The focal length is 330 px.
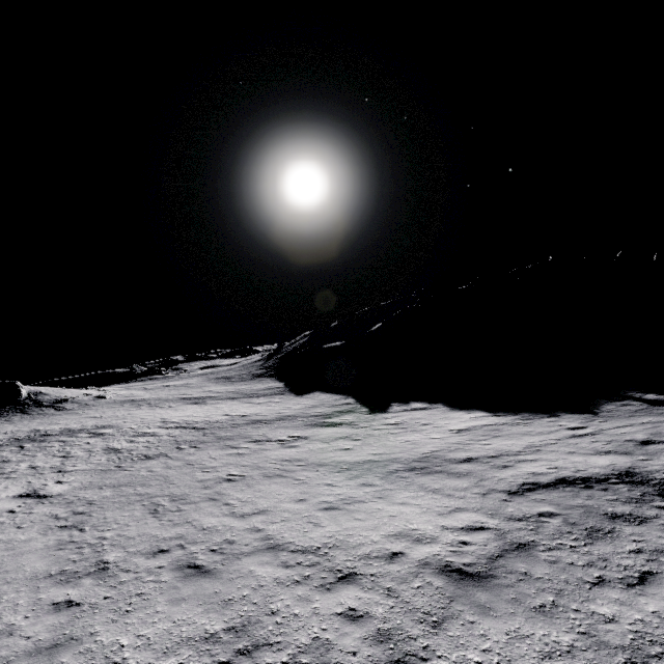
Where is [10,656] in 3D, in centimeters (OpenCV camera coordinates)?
(-546, 552, 565)

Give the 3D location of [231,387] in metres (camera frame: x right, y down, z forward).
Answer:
(-14.68, 8.14, 48.69)

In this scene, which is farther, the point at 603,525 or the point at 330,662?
the point at 603,525

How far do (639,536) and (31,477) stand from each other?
71.0 ft

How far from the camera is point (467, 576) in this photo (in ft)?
22.6

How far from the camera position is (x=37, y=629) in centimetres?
619

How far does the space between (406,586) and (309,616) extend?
2.01 m

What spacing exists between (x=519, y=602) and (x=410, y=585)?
197 cm

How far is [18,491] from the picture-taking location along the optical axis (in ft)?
43.4

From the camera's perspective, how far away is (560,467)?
11367 mm

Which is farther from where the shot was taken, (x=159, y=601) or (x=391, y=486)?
(x=391, y=486)

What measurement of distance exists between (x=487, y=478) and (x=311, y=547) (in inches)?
259

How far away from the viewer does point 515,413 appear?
18.2 metres

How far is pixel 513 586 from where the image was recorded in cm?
650

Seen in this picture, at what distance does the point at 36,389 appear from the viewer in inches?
1596

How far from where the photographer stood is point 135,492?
12492 mm

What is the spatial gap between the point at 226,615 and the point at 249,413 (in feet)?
72.7

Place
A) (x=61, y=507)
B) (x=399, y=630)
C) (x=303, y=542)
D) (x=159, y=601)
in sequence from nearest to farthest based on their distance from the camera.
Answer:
(x=399, y=630) → (x=159, y=601) → (x=303, y=542) → (x=61, y=507)

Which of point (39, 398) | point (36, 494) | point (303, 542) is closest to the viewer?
point (303, 542)

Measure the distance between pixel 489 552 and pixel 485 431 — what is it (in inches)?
375

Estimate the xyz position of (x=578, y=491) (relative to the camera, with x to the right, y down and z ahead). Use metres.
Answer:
(7.23, 4.67, 9.74)

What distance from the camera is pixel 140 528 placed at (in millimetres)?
9719
